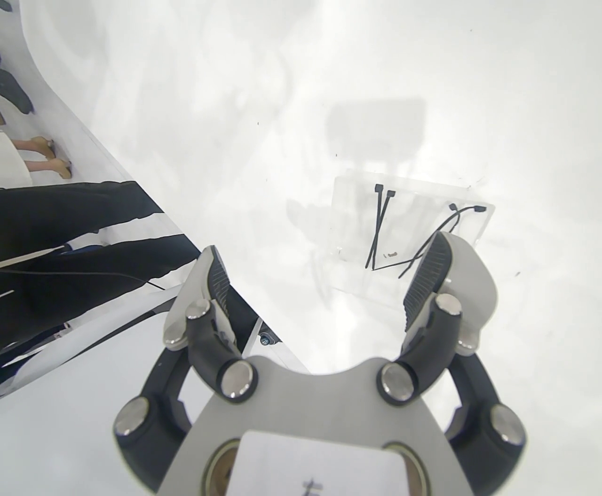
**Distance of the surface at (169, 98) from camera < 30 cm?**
yes

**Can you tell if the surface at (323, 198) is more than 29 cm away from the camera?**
no

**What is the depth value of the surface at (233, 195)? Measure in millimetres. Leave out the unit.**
231

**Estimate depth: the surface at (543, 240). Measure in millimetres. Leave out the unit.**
143

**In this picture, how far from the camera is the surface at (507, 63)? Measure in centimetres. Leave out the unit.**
12.0

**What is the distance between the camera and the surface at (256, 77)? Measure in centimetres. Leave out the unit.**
17.5

